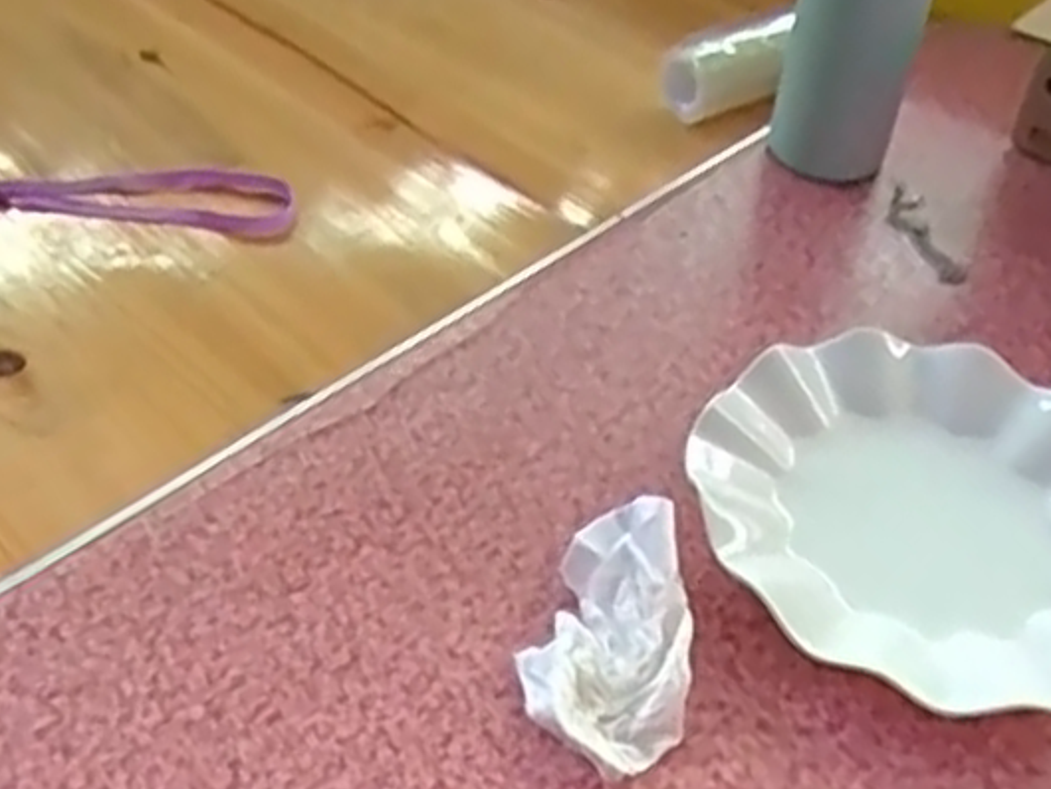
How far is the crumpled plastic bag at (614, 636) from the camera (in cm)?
46.3
